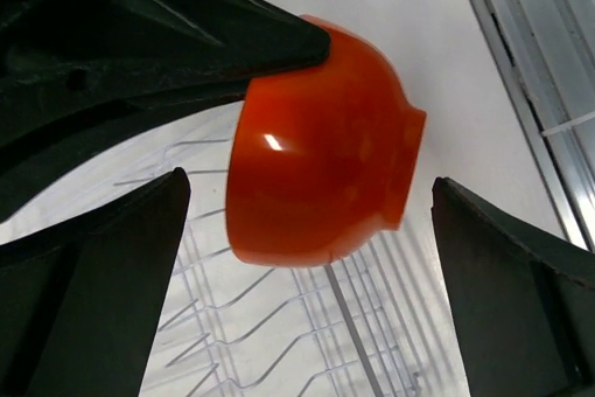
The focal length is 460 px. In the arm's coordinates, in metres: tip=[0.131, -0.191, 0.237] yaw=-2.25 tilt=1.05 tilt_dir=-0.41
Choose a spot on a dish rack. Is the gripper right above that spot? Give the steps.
Dish rack: pixel (260, 338)
Spot straight below the gripper: (313, 185)
Offset right in the image ≈ -0.166 m
Offset up in the image ≈ -0.140 m
Image right, in the arm's axes = (cos(yaw), sin(yaw)) = (cos(-2.25), sin(-2.25)) = (-0.628, -0.778)
Image up, in the arm's axes = (-sin(yaw), cos(yaw)) = (0.778, -0.628)
Move = offset right × image right + offset up × image up = -0.166 × (-0.628, -0.778) + (-0.140) × (0.778, -0.628) = (-0.005, 0.217) m
Target = tip + move = (0.131, -0.191) + (-0.005, 0.217) = (0.126, 0.026) m
Length of the move = √((-0.005)² + 0.217²) = 0.217 m
Lined up (within 0.02 m)? 0.217 ≥ 0.02, so no
